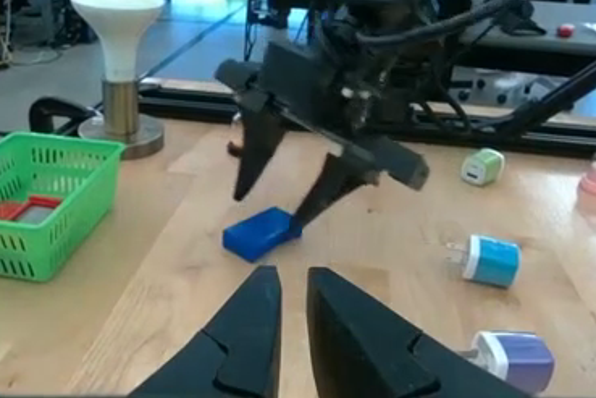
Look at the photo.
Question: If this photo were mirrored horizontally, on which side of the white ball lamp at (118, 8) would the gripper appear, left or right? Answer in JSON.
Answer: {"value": "left"}

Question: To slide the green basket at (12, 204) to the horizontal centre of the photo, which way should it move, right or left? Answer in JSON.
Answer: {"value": "right"}

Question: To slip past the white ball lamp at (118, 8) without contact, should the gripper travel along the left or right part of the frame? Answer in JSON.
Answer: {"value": "right"}

